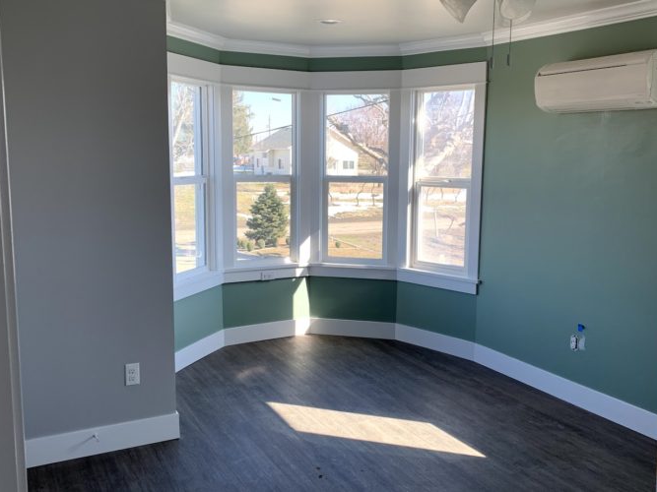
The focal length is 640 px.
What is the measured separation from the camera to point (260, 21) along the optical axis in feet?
13.6

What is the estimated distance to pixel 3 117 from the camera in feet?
1.89

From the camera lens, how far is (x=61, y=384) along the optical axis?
3.21m

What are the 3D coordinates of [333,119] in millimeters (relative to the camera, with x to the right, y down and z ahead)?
(43, -1049, 5284)

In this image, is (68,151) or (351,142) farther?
(351,142)

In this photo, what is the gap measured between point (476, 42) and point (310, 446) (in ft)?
9.79

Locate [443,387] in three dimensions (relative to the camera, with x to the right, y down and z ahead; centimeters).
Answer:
(79, 96, 432)

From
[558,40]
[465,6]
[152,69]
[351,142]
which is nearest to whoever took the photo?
[465,6]

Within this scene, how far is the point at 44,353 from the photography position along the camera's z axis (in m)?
3.15

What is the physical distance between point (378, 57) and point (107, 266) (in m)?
2.86

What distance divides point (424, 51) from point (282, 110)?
1231mm

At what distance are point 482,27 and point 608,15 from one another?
0.85 meters

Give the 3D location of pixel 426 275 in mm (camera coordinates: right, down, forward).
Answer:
(782, 233, 5078)

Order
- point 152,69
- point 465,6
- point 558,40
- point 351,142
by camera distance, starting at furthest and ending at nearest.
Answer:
1. point 351,142
2. point 558,40
3. point 152,69
4. point 465,6

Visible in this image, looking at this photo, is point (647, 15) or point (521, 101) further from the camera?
point (521, 101)

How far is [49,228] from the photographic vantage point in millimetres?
3080

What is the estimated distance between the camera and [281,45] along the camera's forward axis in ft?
16.5

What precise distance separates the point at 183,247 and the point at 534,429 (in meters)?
2.68

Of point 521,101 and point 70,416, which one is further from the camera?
point 521,101

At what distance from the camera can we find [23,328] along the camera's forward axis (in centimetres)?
309

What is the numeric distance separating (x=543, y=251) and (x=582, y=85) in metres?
1.13

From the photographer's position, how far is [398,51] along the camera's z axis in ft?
16.4

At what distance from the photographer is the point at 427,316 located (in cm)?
514
